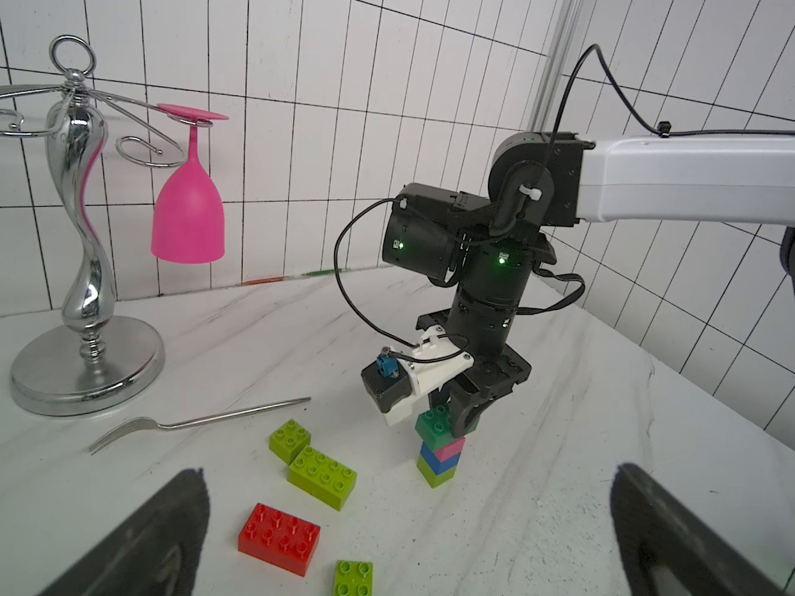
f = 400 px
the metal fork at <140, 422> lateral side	Left
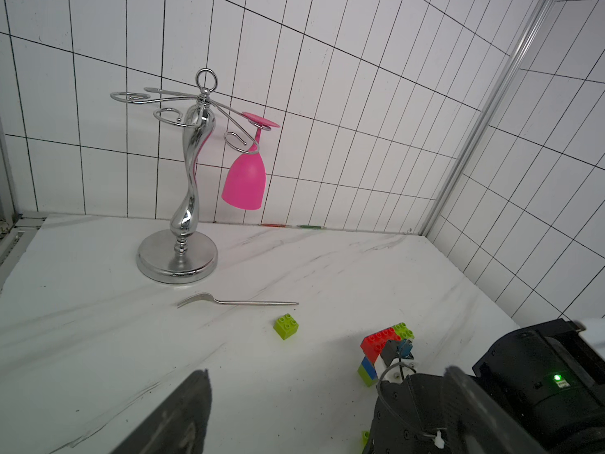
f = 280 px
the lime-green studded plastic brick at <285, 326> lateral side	Left
